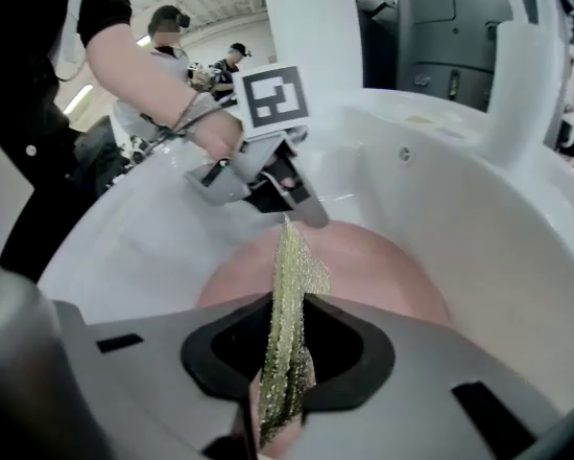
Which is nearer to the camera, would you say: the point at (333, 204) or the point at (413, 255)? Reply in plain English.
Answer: Of the point at (333, 204) and the point at (413, 255), the shallower in depth is the point at (413, 255).
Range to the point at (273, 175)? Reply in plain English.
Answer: The camera sees the point at (273, 175) at a depth of 0.161 meters.
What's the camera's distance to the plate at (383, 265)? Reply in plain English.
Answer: The camera's distance to the plate at (383, 265) comes out to 0.177 meters.
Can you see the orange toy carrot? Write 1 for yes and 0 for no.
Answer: 0
